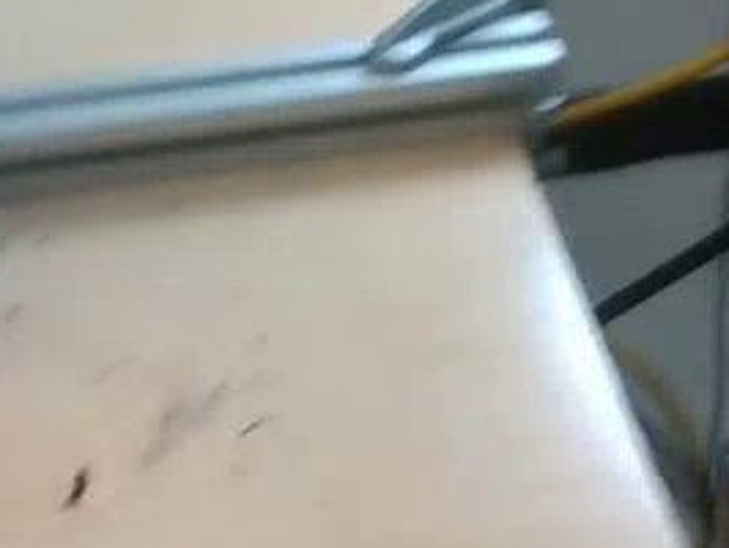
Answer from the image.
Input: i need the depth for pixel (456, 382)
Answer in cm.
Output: It's about 51.5 centimetres away.
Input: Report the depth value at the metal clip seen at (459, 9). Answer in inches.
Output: Roughly 23.6 inches.
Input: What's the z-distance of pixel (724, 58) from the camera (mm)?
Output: I'd estimate 1103 millimetres.
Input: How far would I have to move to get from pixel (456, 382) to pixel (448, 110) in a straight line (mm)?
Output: Somewhere around 122 millimetres.
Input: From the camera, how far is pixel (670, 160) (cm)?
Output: Depth: 179.6 centimetres.
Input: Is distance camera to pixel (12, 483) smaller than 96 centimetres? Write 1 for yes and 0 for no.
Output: 1
